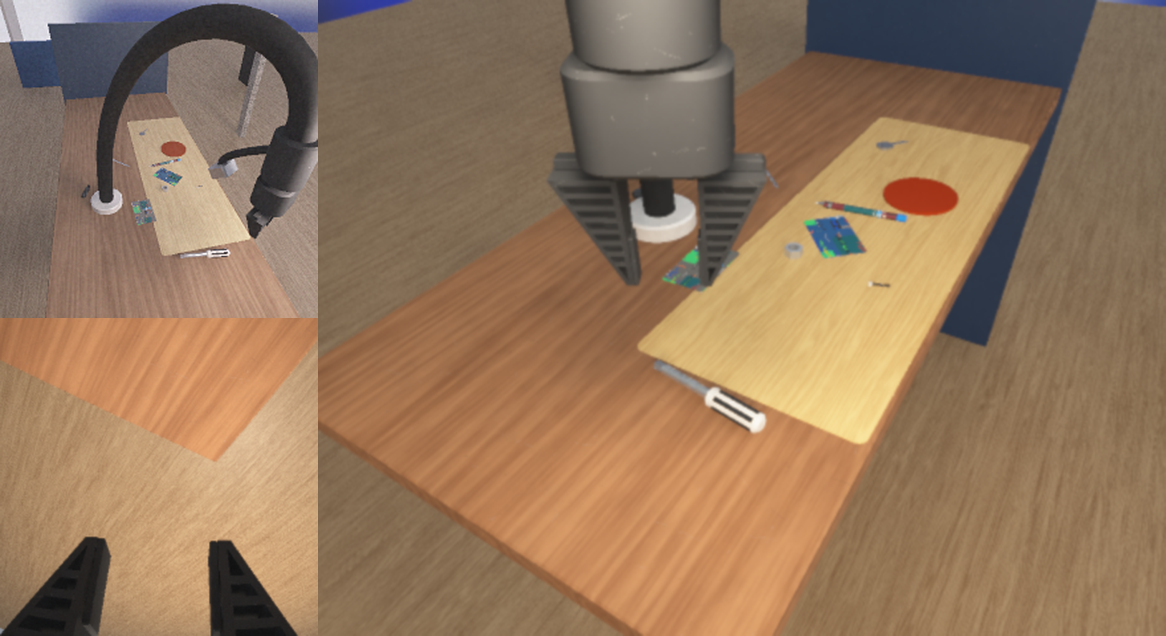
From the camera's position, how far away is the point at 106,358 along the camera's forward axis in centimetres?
27.3

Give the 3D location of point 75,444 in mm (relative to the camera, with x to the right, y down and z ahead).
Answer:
(-313, -116, 1196)

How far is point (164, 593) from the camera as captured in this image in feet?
6.59

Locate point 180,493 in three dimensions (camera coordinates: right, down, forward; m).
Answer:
(0.087, 0.066, 1.323)

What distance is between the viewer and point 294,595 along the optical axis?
1.96 m

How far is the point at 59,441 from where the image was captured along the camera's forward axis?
1.20 meters

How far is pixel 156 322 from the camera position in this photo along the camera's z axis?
24.5 cm

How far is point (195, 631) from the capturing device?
2.52 m

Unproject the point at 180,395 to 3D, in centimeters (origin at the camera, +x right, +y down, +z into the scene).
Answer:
(1.9, -7.5, 29.2)

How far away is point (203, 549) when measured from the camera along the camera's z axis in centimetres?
160.3

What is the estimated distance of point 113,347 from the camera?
26.4cm

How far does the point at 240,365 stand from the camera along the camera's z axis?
26.4 centimetres
